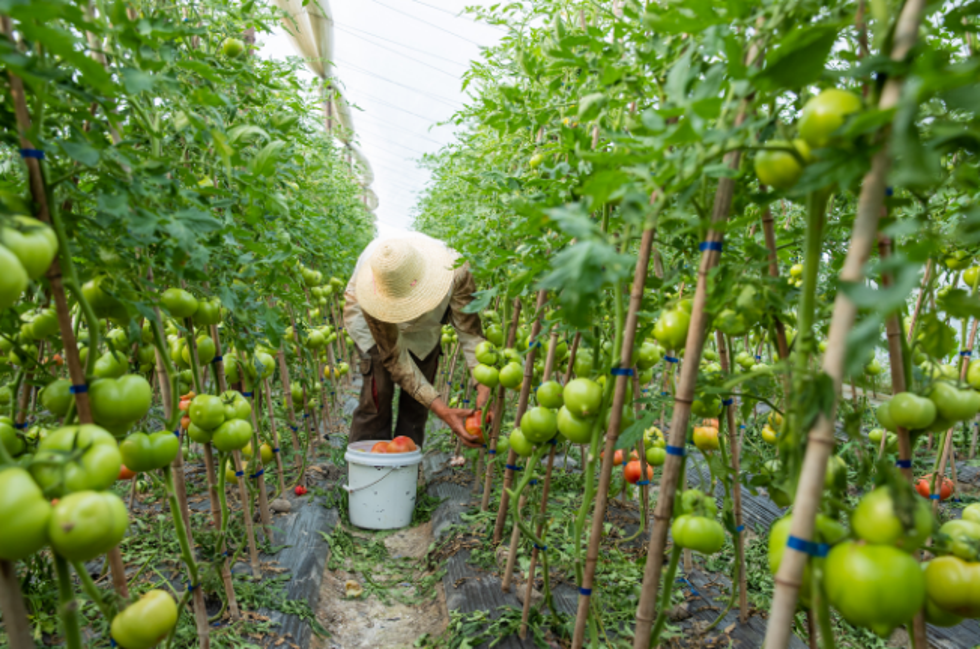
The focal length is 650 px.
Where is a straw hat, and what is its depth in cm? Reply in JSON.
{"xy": [405, 278], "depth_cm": 233.8}
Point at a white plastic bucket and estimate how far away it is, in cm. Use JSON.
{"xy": [381, 485], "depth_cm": 244.0}
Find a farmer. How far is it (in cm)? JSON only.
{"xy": [408, 334], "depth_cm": 275.2}
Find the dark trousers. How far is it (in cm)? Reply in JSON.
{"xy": [385, 397], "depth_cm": 288.8}
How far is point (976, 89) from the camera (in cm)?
79.2
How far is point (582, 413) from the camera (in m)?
1.289
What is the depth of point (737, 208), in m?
1.088
